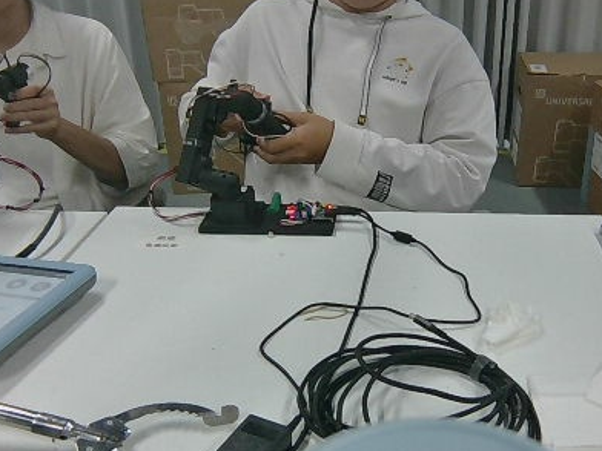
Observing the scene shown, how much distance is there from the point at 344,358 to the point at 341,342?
52mm

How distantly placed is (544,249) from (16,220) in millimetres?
784

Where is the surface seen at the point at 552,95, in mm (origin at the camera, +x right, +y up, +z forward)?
(980, 508, 2731)

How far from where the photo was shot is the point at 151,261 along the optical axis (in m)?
0.992

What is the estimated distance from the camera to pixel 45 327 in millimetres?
852

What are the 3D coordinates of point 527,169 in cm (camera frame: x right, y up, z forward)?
(93.3, 23.2, 288.7)

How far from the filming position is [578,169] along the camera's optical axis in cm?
283.4

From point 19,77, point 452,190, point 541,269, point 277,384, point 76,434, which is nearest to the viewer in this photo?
point 76,434

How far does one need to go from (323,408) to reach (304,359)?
0.098 metres

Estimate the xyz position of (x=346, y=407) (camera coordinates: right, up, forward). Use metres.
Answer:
(0.044, -0.177, 0.692)

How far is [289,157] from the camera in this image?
1.209m

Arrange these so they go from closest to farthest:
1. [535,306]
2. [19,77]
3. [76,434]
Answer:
[76,434] < [535,306] < [19,77]

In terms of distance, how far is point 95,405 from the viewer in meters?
0.727

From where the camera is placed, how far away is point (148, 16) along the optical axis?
2.754 metres

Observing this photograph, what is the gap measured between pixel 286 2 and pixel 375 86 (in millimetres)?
249

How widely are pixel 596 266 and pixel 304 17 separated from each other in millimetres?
721

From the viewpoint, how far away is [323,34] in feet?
4.342

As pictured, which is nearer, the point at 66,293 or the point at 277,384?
the point at 277,384

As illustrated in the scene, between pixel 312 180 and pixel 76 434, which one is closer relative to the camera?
pixel 76 434

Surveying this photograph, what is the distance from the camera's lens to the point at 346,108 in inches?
51.51

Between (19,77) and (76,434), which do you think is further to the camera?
(19,77)

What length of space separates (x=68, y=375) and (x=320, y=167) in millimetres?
594

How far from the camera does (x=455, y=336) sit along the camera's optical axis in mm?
791
